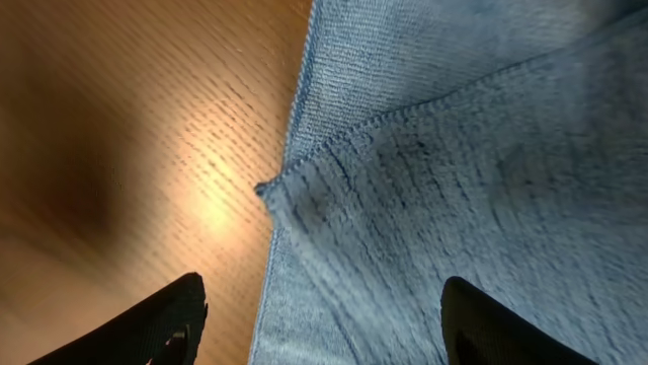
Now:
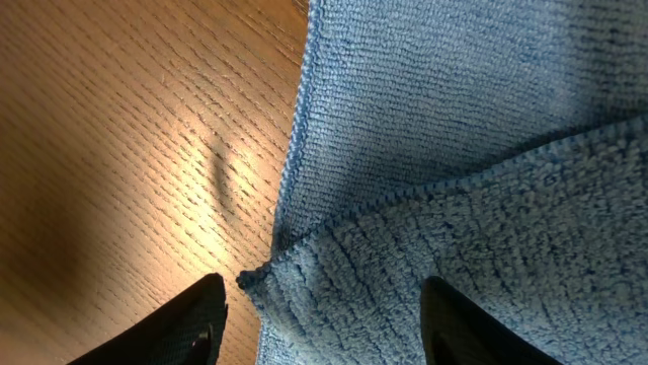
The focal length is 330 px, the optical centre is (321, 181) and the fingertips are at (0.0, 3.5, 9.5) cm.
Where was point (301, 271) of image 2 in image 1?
[305, 180]
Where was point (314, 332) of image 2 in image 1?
[315, 230]
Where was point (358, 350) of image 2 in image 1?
[350, 246]
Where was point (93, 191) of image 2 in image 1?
[132, 128]
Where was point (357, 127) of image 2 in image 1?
[352, 69]
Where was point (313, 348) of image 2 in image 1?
[313, 244]
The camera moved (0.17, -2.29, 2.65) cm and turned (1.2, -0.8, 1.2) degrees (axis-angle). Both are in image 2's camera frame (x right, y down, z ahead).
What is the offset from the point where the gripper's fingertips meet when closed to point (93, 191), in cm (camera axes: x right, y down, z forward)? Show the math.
Match in image 1: (132, 128)
Lens distortion: small
Without the rotation = (132, 128) rotated by (-1.2, 0.8, -1.2) degrees = (138, 139)
Shift in y = 139 - 191 = -52 px
Pixels from centre = 139 - 181 = -42 px
Depth = (focal length × move down - pixels from centre × move ahead) / shift = (330 × (-2.29) - (-42) × 2.65) / (-52) = (-755.7 - (-111.3)) / (-52) = -644.4 / (-52) = 12.4 cm
Right of the camera = (x - centre x) × depth / focal length = (93 - 321) × 12.4 / 330 = -8.6 cm
Down from the camera = (y - centre y) × depth / focal length = (191 - 181) × 12.4 / 330 = 0.4 cm
Offset = (right, down, depth) - fingertips = (-8.6, 0.4, 12.4) - (0.0, 3.5, 9.5) = (-8.6, -3.1, 2.9) cm
Would closing now pinch that exact spot? no
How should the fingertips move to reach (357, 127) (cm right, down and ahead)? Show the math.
Match in image 1: (352, 69)
Lens distortion: small
Without the rotation = (352, 69) rotated by (-1.2, 0.8, -1.2) degrees = (354, 76)
Shift in y = 76 - 127 = -51 px
Pixels from centre = 76 - 181 = -105 px
Depth = (focal length × move down - pixels from centre × move ahead) / shift = (330 × (-2.29) - (-105) × 2.65) / (-51) = (-755.7 - (-278.25)) / (-51) = -477.45 / (-51) = 9.4 cm
Right of the camera = (x - centre x) × depth / focal length = (357 - 321) × 9.4 / 330 = 1.0 cm
Down from the camera = (y - centre y) × depth / focal length = (127 - 181) × 9.4 / 330 = -1.5 cm
Offset = (right, down, depth) - fingertips = (1.0, -1.5, 9.4) - (0.0, 3.5, 9.5) = (1.0, -5.0, -0.1) cm
Would closing now pinch that exact spot? no
